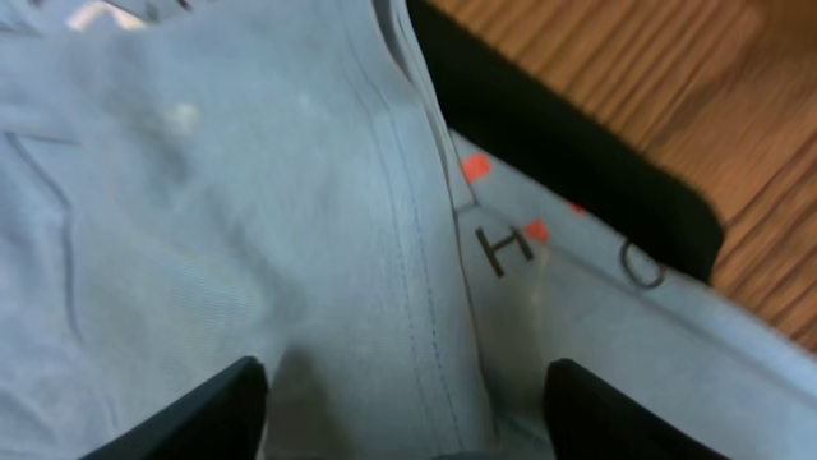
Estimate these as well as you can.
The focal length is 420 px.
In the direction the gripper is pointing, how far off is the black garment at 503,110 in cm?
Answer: Still 6.5 cm.
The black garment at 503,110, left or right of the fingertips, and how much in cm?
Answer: 3.1 cm to the right.
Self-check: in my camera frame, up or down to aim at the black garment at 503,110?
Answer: Up, in the camera frame.
